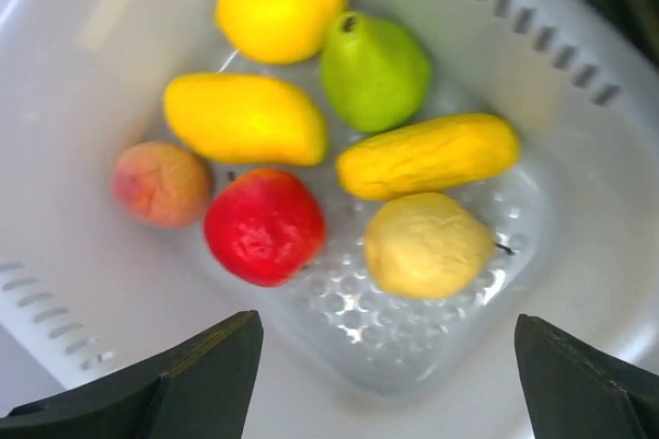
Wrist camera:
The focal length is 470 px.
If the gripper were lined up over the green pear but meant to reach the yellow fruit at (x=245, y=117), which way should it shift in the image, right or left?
left
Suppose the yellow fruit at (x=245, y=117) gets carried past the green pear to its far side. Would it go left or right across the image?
right
